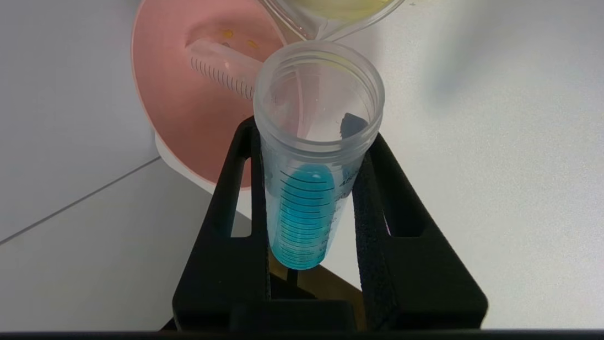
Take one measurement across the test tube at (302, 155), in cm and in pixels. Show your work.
Physical size ≈ 3.2 cm
Edges: (262, 160), (368, 148)
Size in the image = √((368 - 262)² + (160 - 148)²) = 107 px
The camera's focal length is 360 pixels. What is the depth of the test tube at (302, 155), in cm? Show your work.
Distance = focal length · physical size / size in the image = 360 · 3.2 / 107 = 10.8 cm
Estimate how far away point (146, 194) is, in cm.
45.6
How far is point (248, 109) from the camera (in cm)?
31.0
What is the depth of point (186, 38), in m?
0.28
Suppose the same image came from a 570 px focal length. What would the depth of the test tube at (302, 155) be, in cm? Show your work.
Distance = focal length · physical size / size in the image = 570 · 3.2 / 107 = 17.0 cm
